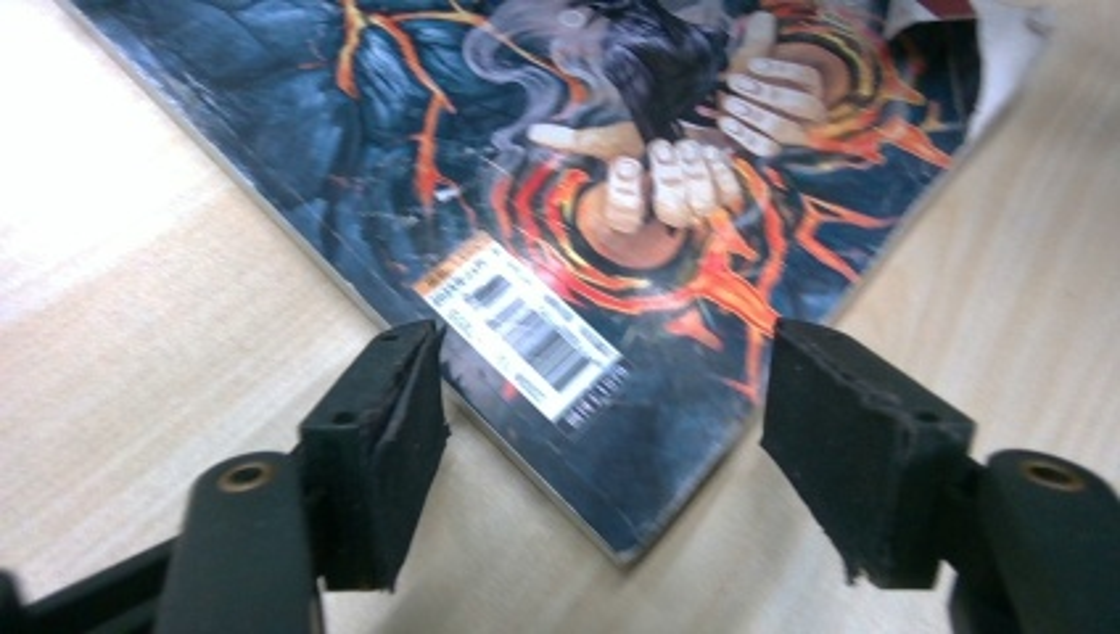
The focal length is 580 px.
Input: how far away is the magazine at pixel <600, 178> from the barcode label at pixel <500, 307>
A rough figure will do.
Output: 41 millimeters
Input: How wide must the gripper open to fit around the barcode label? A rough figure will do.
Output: 18 millimeters
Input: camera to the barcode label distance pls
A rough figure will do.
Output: 114 millimeters
